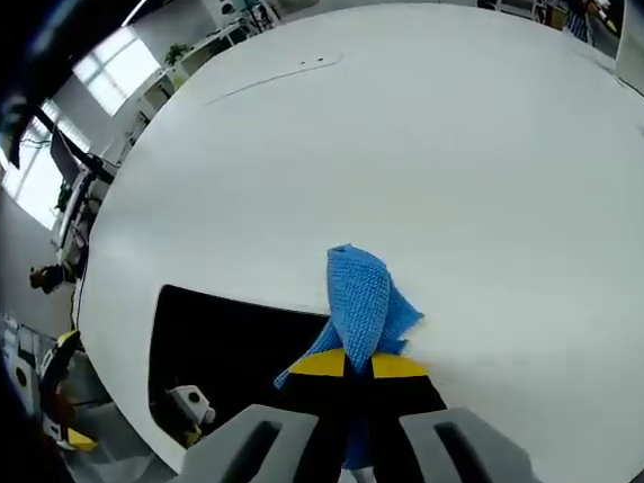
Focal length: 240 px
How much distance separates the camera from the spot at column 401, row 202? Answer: 15.9 centimetres.
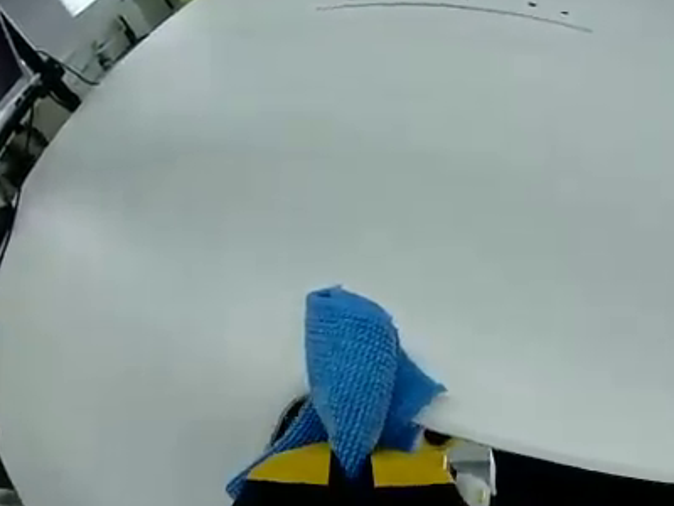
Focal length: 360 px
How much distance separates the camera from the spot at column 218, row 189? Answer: 22.6 centimetres.
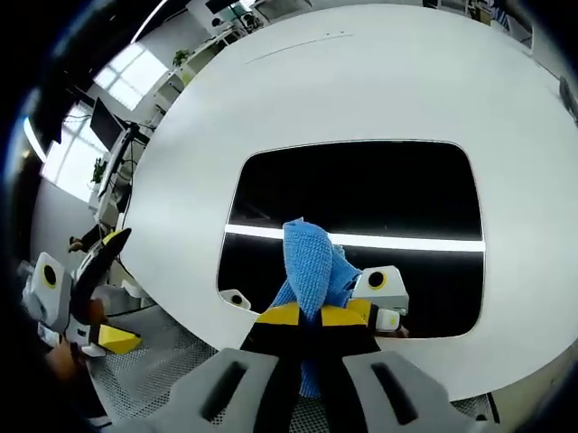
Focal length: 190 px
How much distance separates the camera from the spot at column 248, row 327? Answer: 14.8 centimetres.
